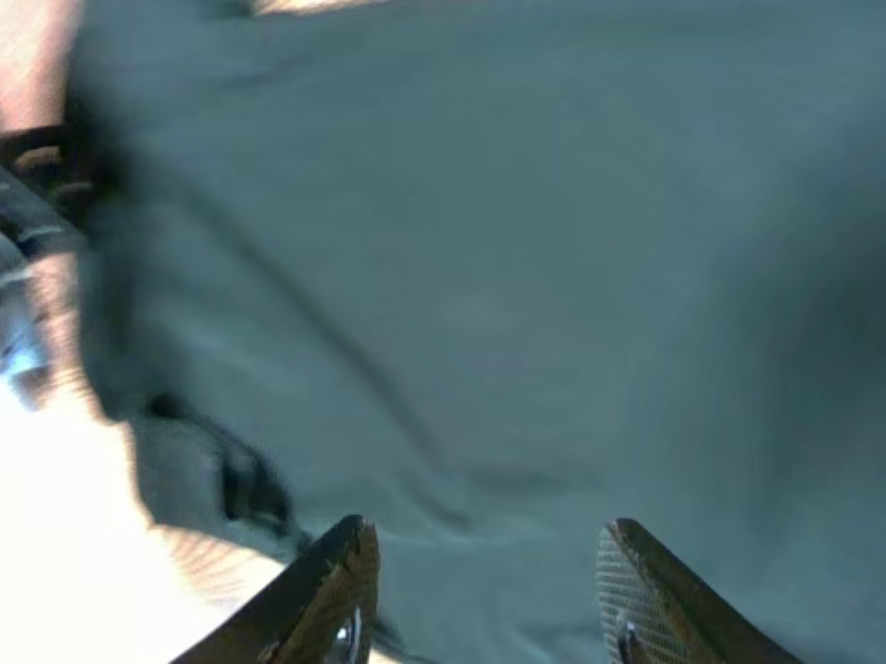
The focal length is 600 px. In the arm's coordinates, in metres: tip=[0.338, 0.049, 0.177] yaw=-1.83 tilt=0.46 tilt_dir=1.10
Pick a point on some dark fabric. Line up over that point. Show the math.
Dark fabric: pixel (587, 260)
Spot straight below the gripper: (681, 280)
Offset right in the image ≈ -0.043 m
Offset up in the image ≈ 0.004 m
Image right, in the arm's axes = (cos(yaw), sin(yaw)) = (cos(-1.83), sin(-1.83)) = (-0.256, -0.967)
Image up, in the arm's axes = (-sin(yaw), cos(yaw)) = (0.967, -0.256)
Move = offset right × image right + offset up × image up = -0.043 × (-0.256, -0.967) + 0.004 × (0.967, -0.256) = (0.015, 0.041) m
New position = tip + move = (0.338, 0.049) + (0.015, 0.041) = (0.353, 0.090) m
Length of the move = √(0.015² + 0.041²) = 0.044 m
Lined up already (within 0.02 m)? 0.044 ≥ 0.02, so no
